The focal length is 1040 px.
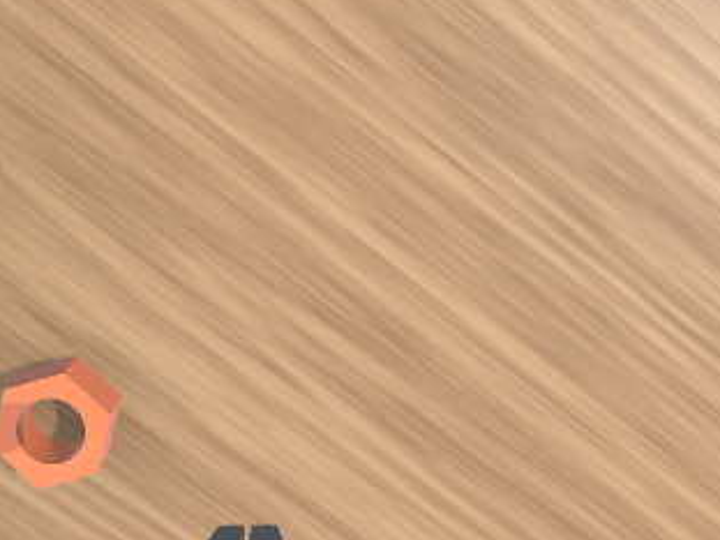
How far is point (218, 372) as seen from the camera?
0.197 metres

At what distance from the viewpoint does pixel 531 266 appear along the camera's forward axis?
194 millimetres

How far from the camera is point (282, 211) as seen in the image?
190 mm

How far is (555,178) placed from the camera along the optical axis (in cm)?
19.0

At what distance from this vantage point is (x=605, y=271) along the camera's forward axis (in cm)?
19.4

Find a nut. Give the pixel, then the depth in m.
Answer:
(42,448), 0.194 m

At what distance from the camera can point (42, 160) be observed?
0.187 meters

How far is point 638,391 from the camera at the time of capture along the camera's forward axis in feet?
0.656

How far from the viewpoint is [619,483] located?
0.669 feet

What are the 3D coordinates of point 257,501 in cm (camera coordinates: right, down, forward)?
(-2.0, 4.4, 20.3)
